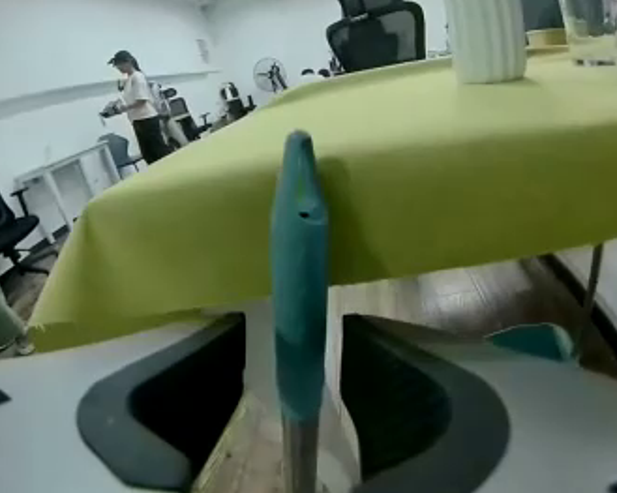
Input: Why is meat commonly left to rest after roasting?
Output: Resting allows the juices to redistribute, so that less liquid is lost when the meat is carved.
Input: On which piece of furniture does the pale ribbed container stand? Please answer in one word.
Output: Table
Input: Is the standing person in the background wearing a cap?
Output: Yes, the standing person is wearing a dark cap.
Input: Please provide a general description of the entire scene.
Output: The photo shows an indoor room with white walls, seen from a gripper that has a teal object with a metallic lower part between its dark jaws. Ahead is a table covered with a cloth, on which a pale ribbed container and a few other items stand. In the background, a person in a cap stands near several office chairs, and a fan is visible farther back.
Input: please estimate depth for the point @ (x=295, y=252)
[centimetres]
Output: 8.6 cm
